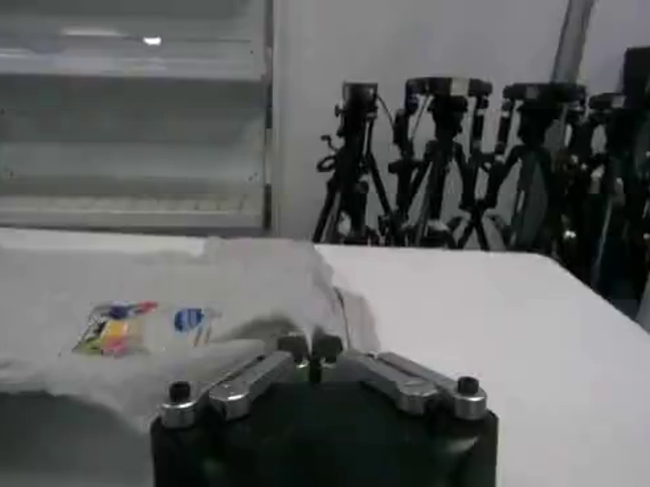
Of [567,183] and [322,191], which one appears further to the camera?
[322,191]

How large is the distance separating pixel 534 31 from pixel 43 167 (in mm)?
1786

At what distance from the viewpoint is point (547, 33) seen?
1.655m

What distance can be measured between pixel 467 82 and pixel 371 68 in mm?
443

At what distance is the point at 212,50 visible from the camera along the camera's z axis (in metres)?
1.371

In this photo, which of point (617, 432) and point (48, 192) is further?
point (48, 192)

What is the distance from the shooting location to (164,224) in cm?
110.6

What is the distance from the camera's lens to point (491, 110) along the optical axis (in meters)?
1.670

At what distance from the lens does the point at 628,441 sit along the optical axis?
1.247 ft

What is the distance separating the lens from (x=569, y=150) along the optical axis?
4.217 feet

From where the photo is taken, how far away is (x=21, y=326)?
46.3cm

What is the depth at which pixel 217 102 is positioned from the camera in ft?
4.547

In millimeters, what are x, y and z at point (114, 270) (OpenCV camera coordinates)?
(-304, 39, 613)

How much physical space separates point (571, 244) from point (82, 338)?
4.006 feet

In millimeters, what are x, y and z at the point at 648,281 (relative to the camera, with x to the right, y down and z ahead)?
(978, 115, 1376)

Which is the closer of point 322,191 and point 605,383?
point 605,383

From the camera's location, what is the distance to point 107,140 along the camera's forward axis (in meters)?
1.387

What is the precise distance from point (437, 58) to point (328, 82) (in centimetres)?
40.9

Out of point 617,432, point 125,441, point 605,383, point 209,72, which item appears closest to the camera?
point 125,441

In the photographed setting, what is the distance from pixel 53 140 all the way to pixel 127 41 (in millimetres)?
399

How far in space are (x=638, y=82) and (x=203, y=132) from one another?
1.559m

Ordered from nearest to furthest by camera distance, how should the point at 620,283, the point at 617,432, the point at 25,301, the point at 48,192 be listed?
the point at 617,432 < the point at 25,301 < the point at 48,192 < the point at 620,283

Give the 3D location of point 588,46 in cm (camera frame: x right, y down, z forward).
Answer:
(97.5, -72.8, 168.6)
